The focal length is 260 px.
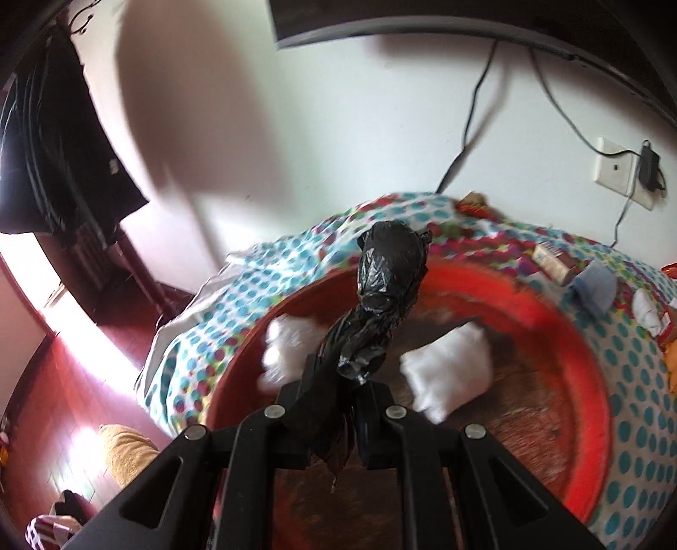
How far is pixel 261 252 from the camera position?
65.0 cm

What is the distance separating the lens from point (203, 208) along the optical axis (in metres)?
0.717

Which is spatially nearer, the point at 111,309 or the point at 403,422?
the point at 403,422

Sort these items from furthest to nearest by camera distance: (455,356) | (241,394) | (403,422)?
(241,394) > (455,356) > (403,422)

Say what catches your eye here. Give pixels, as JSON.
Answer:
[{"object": "red basin", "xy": [593, 381]}, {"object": "black bag", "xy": [383, 296]}]

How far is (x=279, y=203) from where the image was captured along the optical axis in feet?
1.934

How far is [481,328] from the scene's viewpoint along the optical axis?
0.761ft

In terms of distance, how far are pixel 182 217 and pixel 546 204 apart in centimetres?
103.9

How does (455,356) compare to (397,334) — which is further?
(397,334)

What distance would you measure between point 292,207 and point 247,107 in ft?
0.862

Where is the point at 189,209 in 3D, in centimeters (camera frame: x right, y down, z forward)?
(-48.3, -27.9, 74.8)

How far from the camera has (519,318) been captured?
222 millimetres

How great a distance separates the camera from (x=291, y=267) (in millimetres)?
530

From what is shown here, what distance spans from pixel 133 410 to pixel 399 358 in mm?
1263

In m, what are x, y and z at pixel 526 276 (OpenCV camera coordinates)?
(0.248, -0.021, 0.268)

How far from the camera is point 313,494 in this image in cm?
14.7

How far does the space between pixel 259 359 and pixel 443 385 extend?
0.147 m

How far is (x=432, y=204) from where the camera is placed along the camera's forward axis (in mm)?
381
